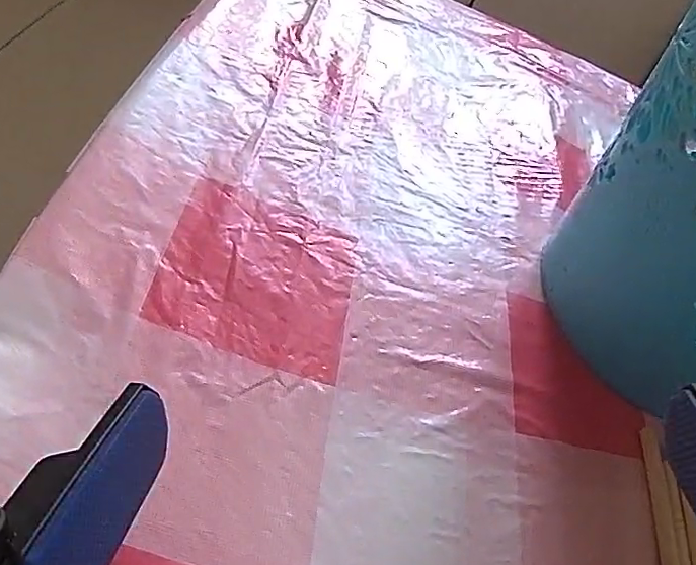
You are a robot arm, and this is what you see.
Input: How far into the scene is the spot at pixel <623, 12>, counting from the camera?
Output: 966 millimeters
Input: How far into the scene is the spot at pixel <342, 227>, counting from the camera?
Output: 201 millimeters
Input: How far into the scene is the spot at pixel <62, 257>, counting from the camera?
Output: 151 millimeters
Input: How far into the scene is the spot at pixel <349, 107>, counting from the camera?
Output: 241 millimeters
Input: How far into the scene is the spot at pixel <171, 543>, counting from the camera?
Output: 122 millimeters
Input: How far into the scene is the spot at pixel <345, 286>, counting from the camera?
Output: 187 millimeters
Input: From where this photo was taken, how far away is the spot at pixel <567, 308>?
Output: 205 millimeters
